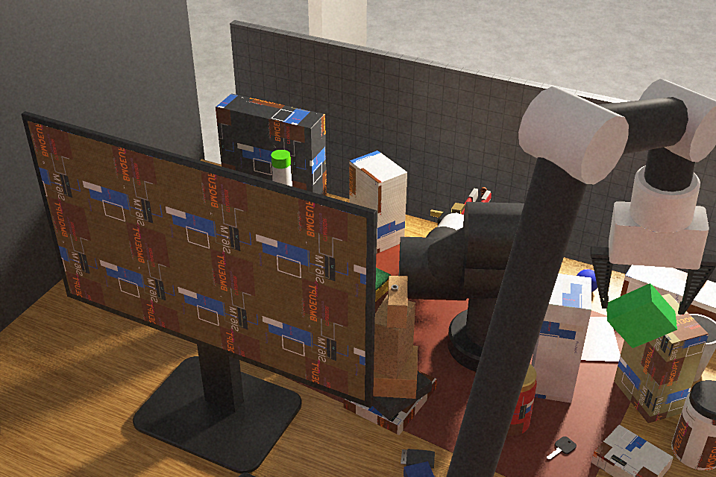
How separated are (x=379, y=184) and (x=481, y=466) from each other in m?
0.78

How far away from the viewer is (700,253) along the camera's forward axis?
0.94 m

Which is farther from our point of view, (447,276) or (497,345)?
(447,276)

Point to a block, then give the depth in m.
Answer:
[641, 316], 1.020 m

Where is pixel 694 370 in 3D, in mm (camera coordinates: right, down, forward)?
(497, 194, 1310)

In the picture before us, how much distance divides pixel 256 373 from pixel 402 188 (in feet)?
1.46

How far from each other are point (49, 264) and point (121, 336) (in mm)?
207

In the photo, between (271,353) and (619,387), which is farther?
(619,387)

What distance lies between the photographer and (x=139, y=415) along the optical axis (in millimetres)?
1349

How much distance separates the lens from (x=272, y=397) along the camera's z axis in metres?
1.38

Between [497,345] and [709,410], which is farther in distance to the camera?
[709,410]

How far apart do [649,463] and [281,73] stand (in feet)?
3.76

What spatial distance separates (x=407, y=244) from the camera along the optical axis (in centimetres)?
143.6

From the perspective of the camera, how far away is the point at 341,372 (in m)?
1.17

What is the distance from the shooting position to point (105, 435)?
1.33 meters

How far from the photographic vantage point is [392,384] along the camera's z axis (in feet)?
4.32

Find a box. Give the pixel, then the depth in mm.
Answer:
(397, 302), 1235 mm

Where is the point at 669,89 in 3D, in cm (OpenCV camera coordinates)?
(30.0, -14.3, 85.5)

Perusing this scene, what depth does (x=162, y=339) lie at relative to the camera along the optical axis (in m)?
1.50
